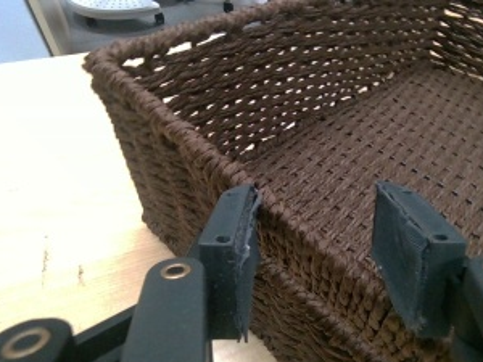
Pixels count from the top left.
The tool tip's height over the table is 0.12 m.
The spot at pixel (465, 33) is 0.06 m above the table.
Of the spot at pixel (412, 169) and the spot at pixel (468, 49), the spot at pixel (468, 49) is higher.
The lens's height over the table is 0.20 m.
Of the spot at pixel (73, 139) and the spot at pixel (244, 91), the spot at pixel (244, 91) is higher.
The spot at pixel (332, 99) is 0.03 m above the table.
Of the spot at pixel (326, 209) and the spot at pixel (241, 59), the spot at pixel (326, 209) is lower.
